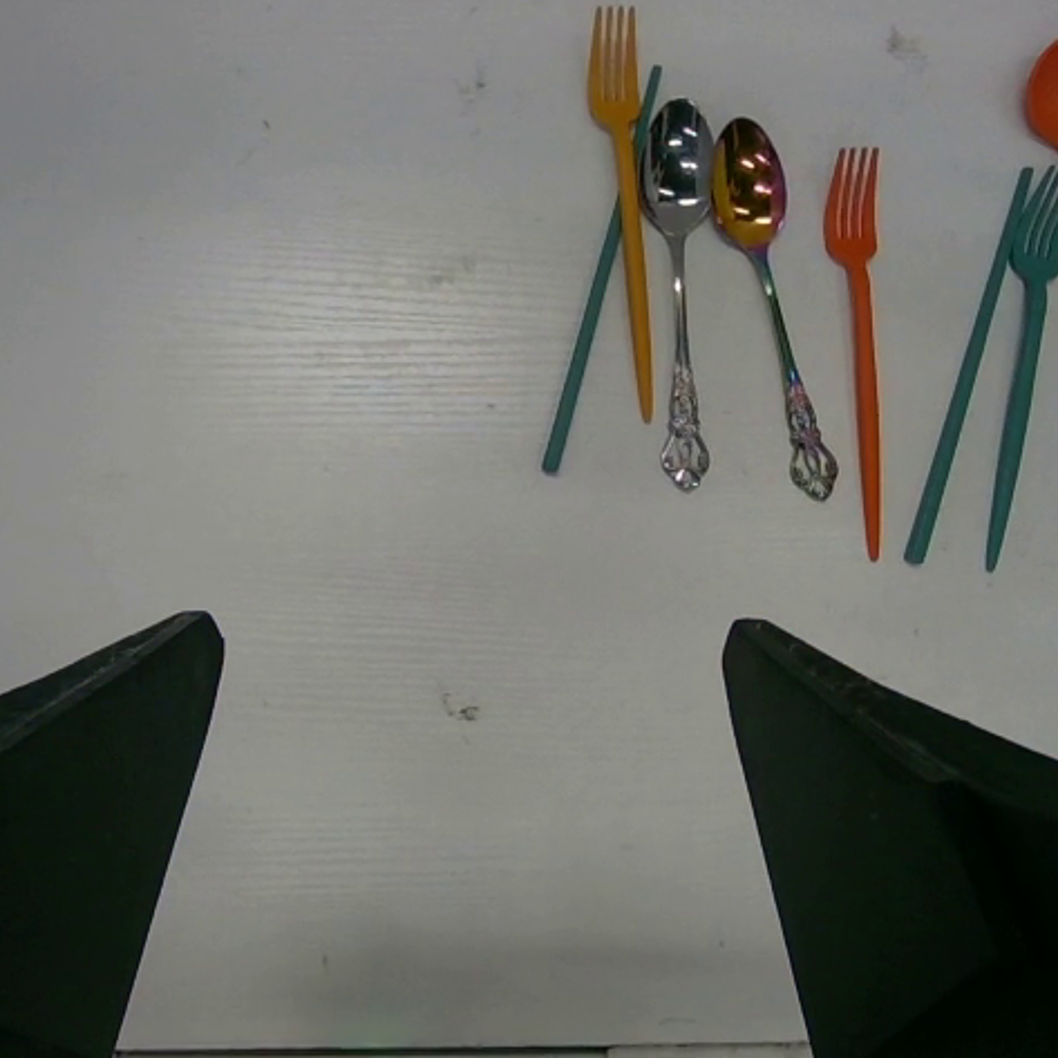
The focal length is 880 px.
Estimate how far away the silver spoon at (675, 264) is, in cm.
36.6
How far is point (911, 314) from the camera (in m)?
0.38
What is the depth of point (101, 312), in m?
0.37
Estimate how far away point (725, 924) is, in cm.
36.3
